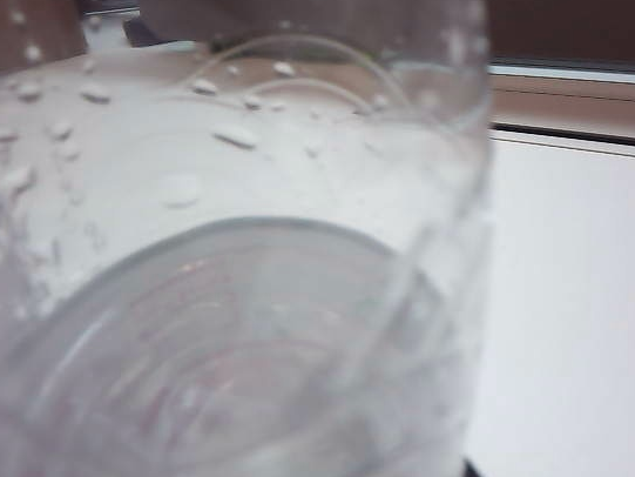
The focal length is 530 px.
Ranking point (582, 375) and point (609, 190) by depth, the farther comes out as point (609, 190).
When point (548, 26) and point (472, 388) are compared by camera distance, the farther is point (548, 26).
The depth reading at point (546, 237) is 30.4 cm.
